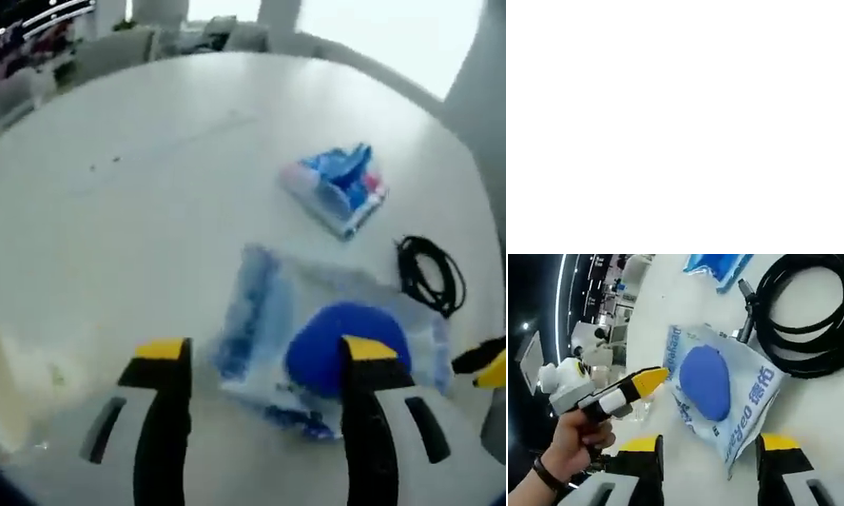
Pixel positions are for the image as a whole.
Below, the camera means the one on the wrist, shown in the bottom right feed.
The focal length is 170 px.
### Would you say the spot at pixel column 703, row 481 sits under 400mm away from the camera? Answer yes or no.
Yes

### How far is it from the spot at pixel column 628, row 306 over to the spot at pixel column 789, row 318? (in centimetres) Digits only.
394.4

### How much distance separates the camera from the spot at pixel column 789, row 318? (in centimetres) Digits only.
10.7

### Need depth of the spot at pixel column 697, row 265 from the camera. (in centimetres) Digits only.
18.6

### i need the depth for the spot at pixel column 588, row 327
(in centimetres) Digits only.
488.8

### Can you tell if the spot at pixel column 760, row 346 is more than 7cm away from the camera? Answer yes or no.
Yes

